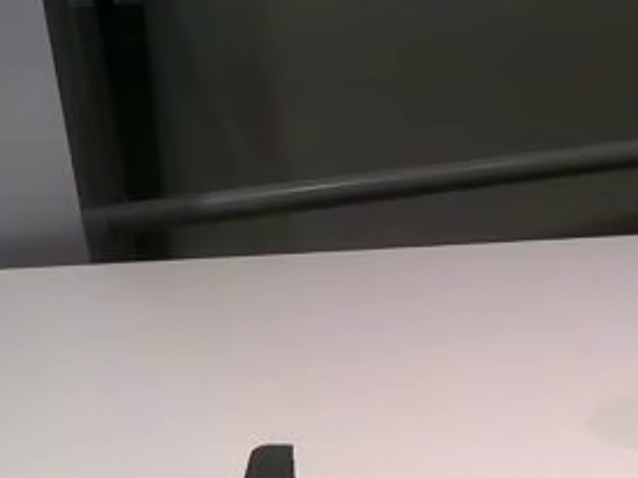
What distance is point 33,389 from the camera at?
0.388 m
As seen in the photo, which lies farther from the camera: point 52,456 or point 49,236?
point 49,236
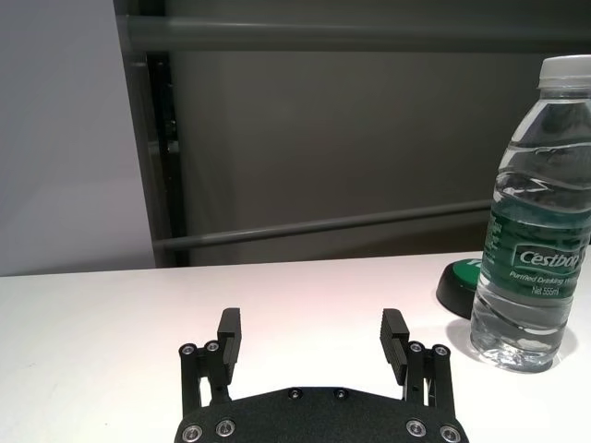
What distance is point 110,365 from the camera at?
0.291 m
As seen in the photo, which lies farther from the camera: point 224,144 or point 300,301?
point 224,144
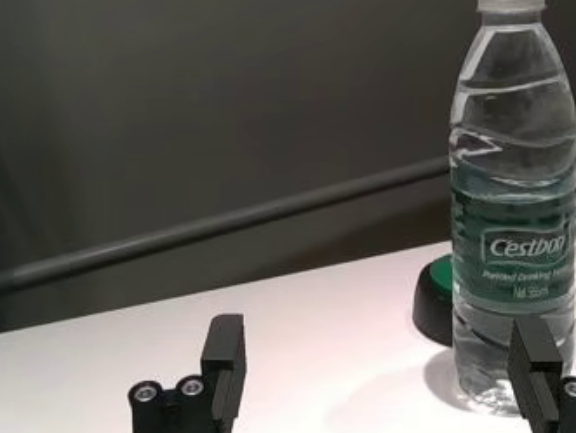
What distance is point 235,28 from the camera at?
0.902 m
As seen in the photo, which lies farther from the camera: point 150,294 or point 334,385?
point 150,294
